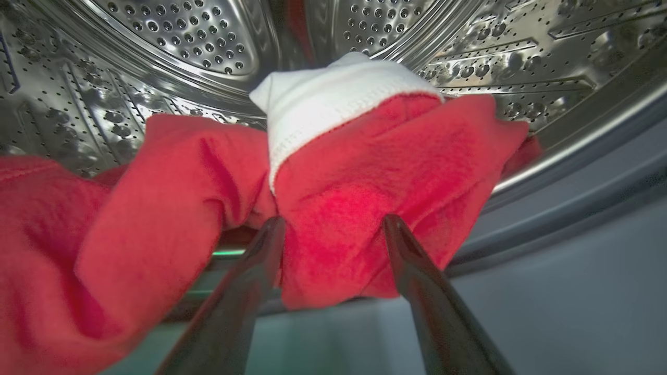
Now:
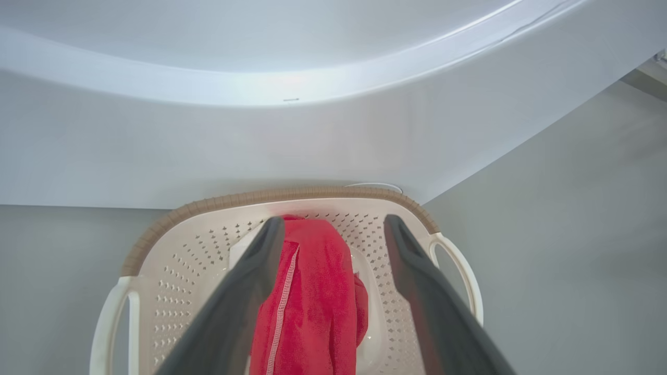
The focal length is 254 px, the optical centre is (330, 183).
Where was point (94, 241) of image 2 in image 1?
out of view
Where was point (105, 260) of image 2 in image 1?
out of view
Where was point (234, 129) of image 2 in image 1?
out of view
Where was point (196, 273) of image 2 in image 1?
out of view
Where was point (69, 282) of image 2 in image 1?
out of view
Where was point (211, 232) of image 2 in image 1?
out of view
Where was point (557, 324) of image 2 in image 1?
out of view
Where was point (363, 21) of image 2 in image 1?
out of view
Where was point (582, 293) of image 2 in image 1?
out of view
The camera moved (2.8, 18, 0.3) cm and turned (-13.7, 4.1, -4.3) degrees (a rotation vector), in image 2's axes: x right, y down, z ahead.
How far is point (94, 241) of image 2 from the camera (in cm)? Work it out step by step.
In image 1: out of view, so can't triangulate
Depth by eye ≈ 31.1 cm
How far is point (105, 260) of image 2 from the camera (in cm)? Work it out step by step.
In image 1: out of view, so can't triangulate
Depth by eye ≈ 30.7 cm
